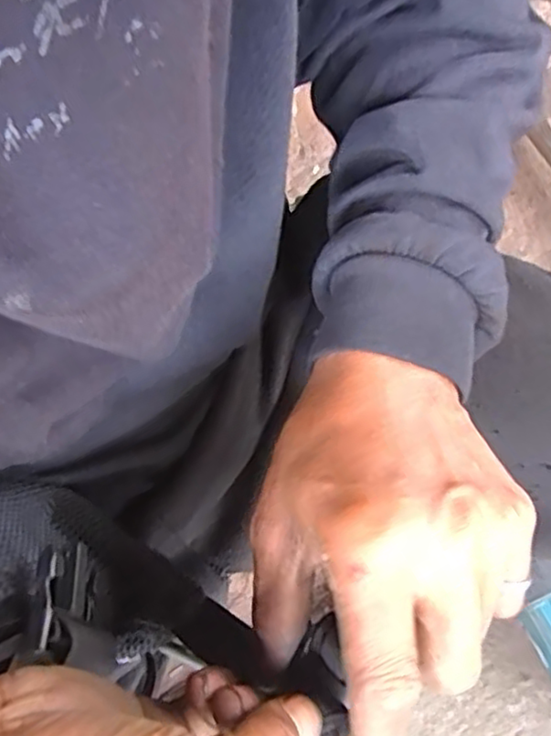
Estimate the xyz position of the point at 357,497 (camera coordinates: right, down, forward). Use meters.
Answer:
(0.025, 0.040, 0.198)

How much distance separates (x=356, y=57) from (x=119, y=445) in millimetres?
209

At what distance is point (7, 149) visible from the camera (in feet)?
0.53

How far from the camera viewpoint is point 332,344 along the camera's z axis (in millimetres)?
250

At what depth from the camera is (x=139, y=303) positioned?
0.628 ft

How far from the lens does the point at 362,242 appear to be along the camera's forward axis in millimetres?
257

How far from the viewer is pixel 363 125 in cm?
28.4

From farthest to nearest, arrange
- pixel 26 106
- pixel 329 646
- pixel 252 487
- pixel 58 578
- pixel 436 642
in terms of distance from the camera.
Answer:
pixel 252 487 → pixel 58 578 → pixel 329 646 → pixel 436 642 → pixel 26 106

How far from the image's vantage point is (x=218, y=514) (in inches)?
14.79

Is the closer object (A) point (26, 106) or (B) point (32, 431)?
(A) point (26, 106)

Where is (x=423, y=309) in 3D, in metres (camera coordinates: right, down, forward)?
(0.054, -0.020, 0.252)

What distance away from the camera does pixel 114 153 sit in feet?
0.52

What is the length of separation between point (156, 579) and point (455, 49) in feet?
0.83

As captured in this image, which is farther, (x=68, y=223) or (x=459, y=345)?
(x=459, y=345)

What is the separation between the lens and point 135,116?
6.10 inches

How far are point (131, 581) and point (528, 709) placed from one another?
454mm

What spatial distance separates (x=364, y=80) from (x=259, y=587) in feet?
0.73

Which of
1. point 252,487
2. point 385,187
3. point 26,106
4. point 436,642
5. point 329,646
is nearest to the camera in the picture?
point 26,106

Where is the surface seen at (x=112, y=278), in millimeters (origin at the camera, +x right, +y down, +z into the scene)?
(-42, -22, 174)

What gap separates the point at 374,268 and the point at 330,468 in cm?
8.2

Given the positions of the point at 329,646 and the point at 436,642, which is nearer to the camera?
the point at 436,642

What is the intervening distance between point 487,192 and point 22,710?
0.812ft

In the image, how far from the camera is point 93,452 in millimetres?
325
